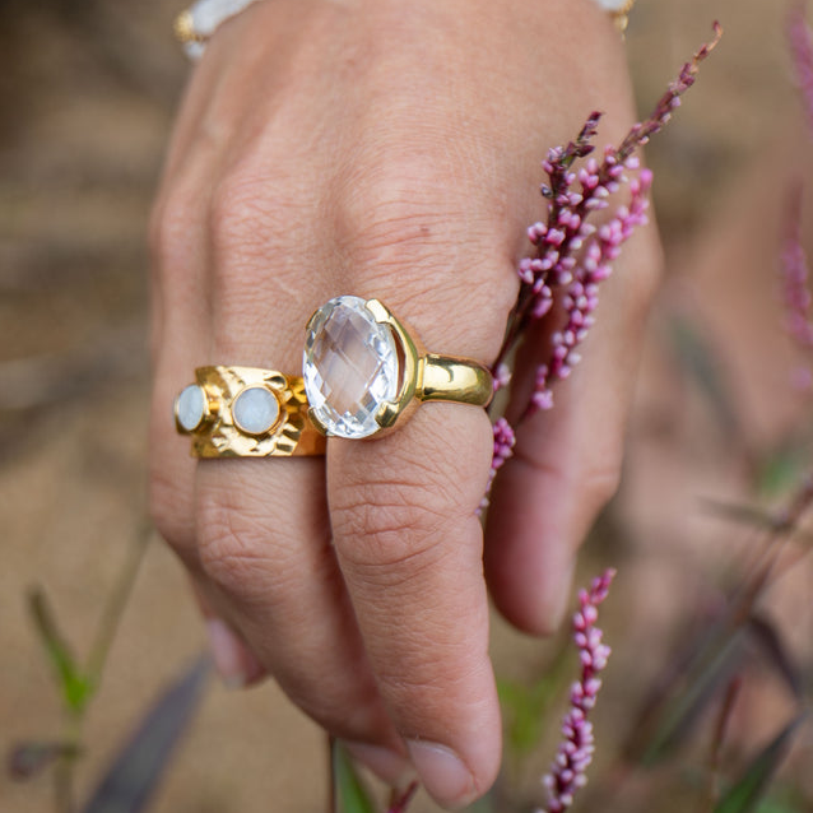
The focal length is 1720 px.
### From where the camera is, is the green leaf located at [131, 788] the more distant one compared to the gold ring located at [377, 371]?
Yes

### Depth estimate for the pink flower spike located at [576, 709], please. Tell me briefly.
Approximately 20.4 centimetres.

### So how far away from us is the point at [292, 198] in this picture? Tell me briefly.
About 23.6 centimetres from the camera.

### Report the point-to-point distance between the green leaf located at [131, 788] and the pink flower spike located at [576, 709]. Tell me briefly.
My estimate is 10.3 centimetres.

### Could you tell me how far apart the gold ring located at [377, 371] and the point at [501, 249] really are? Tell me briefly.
That's roughly 2.5 centimetres.

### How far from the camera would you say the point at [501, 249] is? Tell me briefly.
Looks like 22.5 centimetres.

